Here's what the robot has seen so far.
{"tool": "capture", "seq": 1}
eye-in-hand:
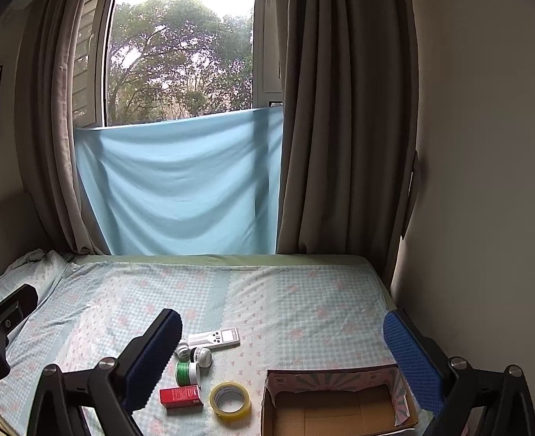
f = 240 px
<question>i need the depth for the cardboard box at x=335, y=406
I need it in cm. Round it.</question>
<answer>41 centimeters.</answer>
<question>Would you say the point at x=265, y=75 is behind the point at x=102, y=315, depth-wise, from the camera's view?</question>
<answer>Yes.</answer>
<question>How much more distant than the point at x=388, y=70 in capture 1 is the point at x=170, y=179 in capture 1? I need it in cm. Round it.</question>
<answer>43 centimeters more distance.</answer>
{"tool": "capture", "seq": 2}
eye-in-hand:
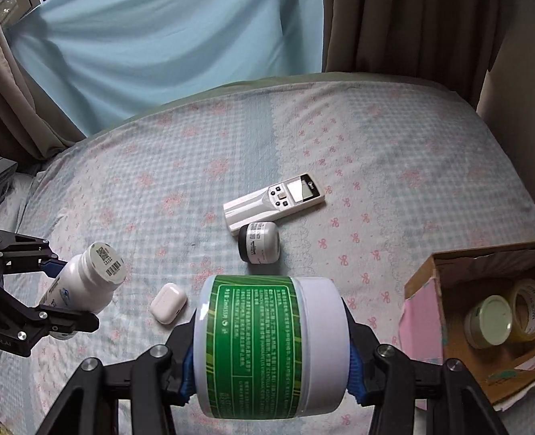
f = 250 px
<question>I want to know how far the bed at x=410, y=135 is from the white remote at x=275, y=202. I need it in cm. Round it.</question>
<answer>approx 32 centimeters</answer>
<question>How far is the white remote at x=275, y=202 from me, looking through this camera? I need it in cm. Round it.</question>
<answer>Its depth is about 37 centimeters.</answer>
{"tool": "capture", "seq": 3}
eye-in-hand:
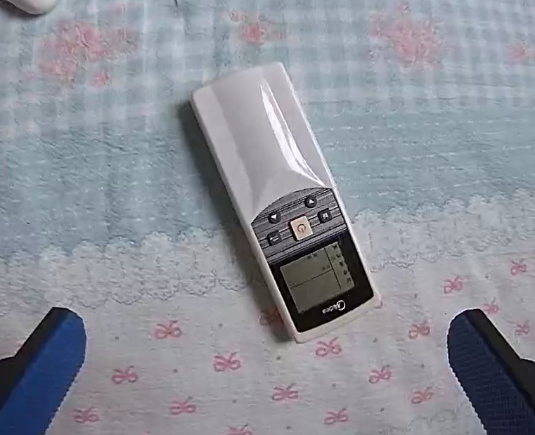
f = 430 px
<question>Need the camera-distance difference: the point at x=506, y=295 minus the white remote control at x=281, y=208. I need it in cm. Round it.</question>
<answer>Estimated 4 centimeters.</answer>
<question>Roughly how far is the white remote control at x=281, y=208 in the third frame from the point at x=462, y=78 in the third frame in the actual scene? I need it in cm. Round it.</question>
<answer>About 16 centimeters apart.</answer>
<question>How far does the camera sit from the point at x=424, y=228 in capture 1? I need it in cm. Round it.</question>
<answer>78 centimeters or so.</answer>
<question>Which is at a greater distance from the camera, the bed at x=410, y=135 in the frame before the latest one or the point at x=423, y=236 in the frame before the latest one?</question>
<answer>That would be the bed at x=410, y=135 in the frame before the latest one.</answer>
